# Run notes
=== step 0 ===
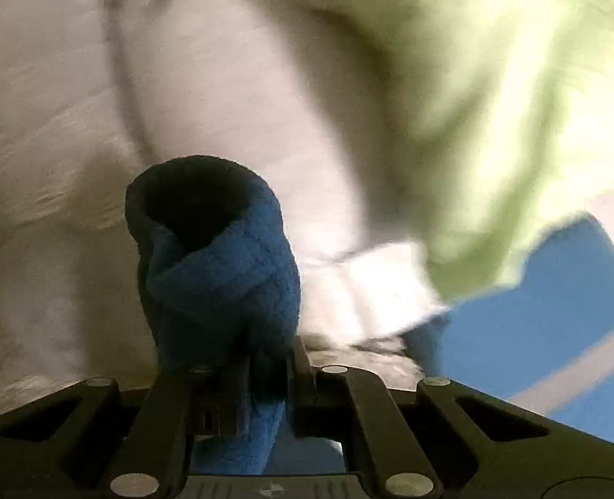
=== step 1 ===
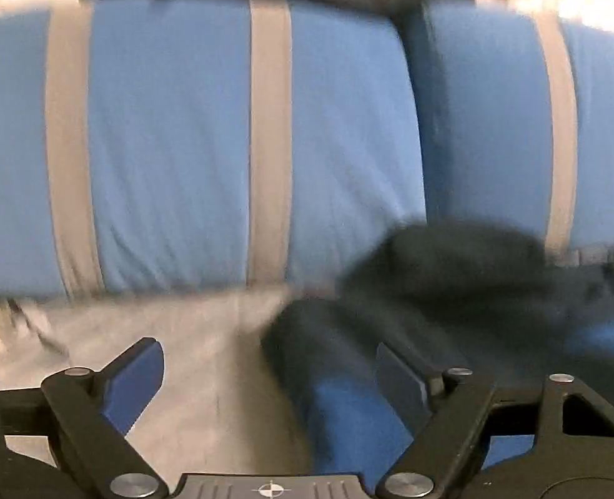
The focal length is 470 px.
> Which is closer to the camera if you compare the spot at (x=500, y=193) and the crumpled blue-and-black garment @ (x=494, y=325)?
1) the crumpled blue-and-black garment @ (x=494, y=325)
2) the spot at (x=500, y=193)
1) the crumpled blue-and-black garment @ (x=494, y=325)
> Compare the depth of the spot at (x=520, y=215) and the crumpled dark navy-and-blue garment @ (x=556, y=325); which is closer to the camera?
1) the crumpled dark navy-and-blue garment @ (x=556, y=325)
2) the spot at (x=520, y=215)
1) the crumpled dark navy-and-blue garment @ (x=556, y=325)
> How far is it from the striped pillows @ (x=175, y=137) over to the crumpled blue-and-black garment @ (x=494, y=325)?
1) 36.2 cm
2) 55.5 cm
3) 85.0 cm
1) 36.2 cm
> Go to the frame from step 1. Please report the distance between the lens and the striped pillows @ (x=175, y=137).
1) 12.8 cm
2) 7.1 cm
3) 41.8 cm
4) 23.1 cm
3) 41.8 cm
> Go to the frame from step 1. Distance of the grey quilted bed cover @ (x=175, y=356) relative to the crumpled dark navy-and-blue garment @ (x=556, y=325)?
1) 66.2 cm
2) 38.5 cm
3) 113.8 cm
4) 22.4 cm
2) 38.5 cm
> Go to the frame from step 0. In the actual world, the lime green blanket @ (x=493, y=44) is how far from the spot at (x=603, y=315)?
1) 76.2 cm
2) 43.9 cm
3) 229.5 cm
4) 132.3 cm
2) 43.9 cm
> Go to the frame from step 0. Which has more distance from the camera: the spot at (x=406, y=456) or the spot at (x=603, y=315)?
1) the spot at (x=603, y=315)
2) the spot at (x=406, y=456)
1) the spot at (x=603, y=315)
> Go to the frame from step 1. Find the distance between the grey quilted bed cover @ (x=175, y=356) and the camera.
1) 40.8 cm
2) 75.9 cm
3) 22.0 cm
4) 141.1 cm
1) 40.8 cm
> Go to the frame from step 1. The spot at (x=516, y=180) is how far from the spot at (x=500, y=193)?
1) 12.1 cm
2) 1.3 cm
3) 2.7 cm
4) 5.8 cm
3) 2.7 cm
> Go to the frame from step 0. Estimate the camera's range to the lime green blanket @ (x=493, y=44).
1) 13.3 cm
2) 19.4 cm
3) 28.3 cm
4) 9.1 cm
2) 19.4 cm
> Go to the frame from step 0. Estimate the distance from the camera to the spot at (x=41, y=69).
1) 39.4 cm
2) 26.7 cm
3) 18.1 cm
2) 26.7 cm
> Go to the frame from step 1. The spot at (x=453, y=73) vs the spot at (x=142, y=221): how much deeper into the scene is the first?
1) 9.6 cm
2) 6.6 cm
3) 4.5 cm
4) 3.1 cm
2) 6.6 cm
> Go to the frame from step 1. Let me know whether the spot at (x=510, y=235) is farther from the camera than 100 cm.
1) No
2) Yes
1) No
